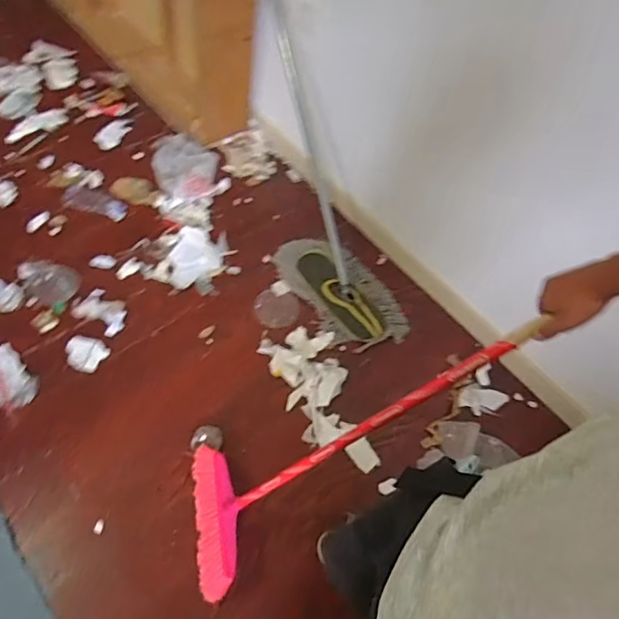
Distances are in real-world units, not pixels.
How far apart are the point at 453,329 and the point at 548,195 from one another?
67.6cm

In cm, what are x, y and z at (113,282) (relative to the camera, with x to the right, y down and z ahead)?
(-60.4, -8.1, 157.1)

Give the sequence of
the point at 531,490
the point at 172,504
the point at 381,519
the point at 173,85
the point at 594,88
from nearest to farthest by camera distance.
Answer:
the point at 531,490
the point at 381,519
the point at 594,88
the point at 172,504
the point at 173,85

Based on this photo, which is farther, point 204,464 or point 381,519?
point 204,464

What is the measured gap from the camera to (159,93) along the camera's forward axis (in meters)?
2.055

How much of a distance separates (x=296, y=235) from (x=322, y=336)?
393 mm

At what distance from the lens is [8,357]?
55.23 inches

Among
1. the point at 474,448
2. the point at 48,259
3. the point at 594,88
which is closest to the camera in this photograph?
the point at 594,88

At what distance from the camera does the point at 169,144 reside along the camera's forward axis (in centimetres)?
192.7

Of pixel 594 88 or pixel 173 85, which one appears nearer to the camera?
pixel 594 88

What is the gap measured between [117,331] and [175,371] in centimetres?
22.6

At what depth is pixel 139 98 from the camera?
81.38 inches

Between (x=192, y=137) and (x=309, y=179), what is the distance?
500 mm

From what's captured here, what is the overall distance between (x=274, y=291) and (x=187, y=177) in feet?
1.813

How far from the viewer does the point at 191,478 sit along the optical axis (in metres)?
1.275

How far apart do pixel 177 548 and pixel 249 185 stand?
3.971ft

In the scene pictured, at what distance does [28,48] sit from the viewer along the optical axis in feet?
7.209

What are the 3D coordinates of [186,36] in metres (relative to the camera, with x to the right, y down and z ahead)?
(-0.462, -1.013, 1.915)

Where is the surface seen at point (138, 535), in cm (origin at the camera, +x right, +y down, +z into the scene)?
(-40.3, 53.1, 120.6)

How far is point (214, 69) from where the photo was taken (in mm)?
1931

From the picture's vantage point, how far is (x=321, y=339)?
1552 millimetres

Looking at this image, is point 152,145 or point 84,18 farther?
point 84,18

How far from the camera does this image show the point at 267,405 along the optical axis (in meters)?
1.427
